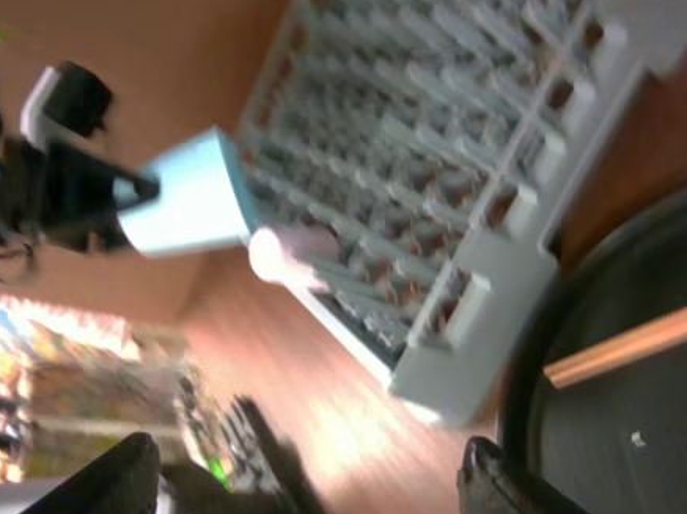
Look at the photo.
How far ahead along the tool axis is the round black tray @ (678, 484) from the TCP? Answer in centimetres. Number only.
Answer:
15.4
Up or down relative to the camera picture to get the arm pointing at the round black tray?
Answer:
down
Which way is the round black tray from the fingertips, left or right, and how far? Answer in centimetres.
Answer:
22.4 to the right
